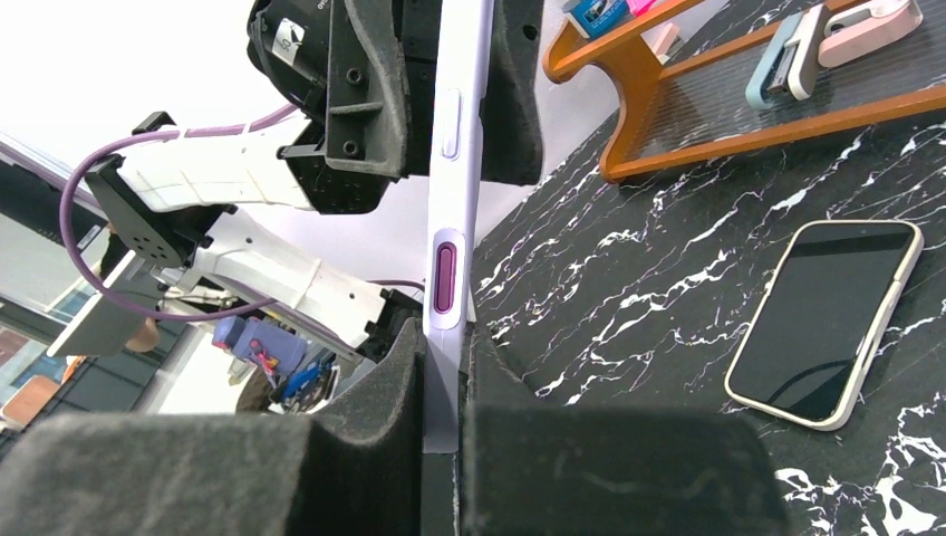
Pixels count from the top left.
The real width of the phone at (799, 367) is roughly 80 mm.
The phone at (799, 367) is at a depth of 314 mm.
